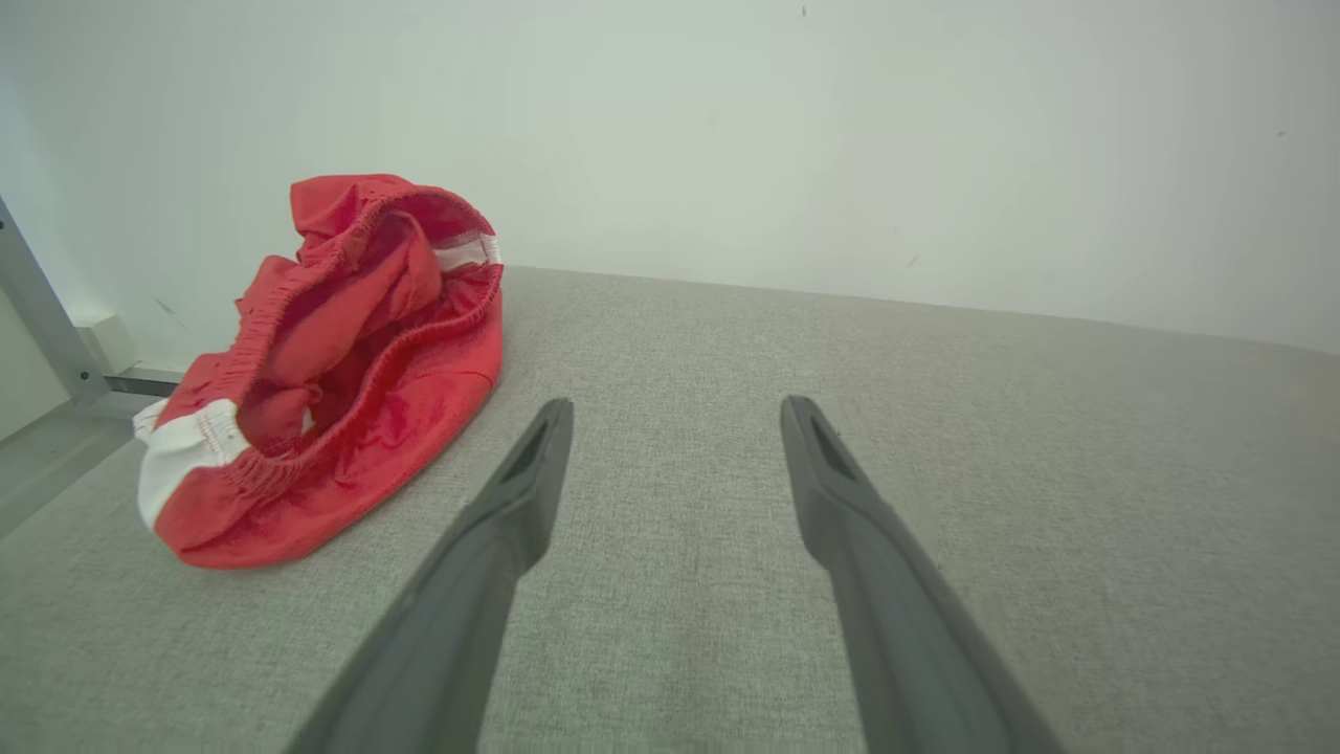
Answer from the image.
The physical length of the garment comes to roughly 204 millimeters.
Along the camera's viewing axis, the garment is 247 millimeters out.
